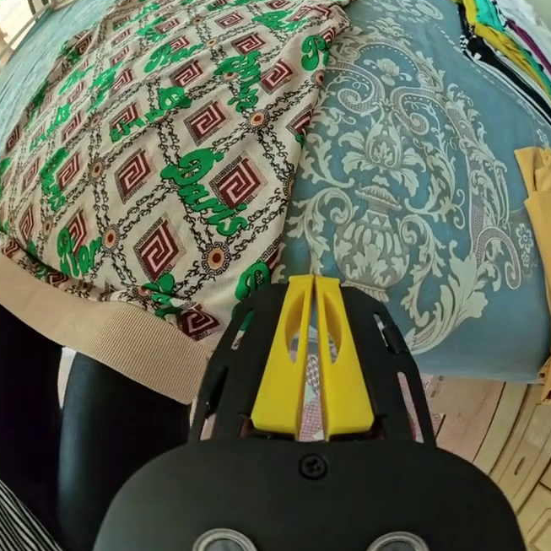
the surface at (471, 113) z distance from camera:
22.7 cm
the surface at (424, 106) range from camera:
23.0 cm
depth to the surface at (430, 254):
21.3 cm
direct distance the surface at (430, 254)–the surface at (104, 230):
35.6 cm
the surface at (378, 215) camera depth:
21.9 cm
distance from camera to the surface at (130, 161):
23.4 cm
